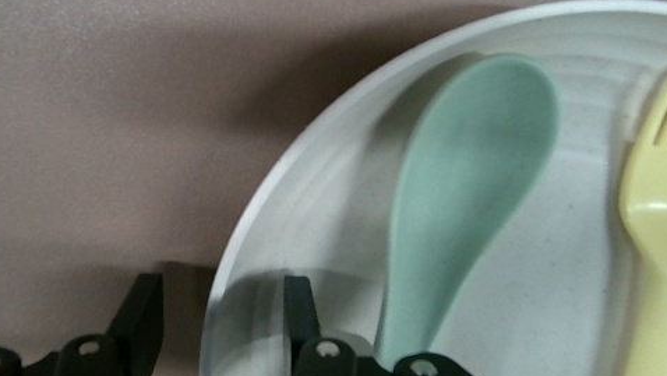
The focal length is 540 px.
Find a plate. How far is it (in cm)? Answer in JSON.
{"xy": [535, 324], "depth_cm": 16.5}
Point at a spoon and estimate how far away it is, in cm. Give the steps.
Location: (482, 137)
Opposite edges: (384, 294), (533, 60)
Size in pixels = √((533 - 384)² + (294 - 60)²) = 277 px
Actual size ≈ 7.1 cm
Distance from the camera = focal length × actual size / size in pixels = 540 × 7.1 / 277 = 13.8 cm
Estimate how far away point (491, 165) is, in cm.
14.2
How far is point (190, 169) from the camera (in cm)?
15.7
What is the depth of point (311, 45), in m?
0.153
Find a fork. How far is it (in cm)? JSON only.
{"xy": [659, 185], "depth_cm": 15.3}
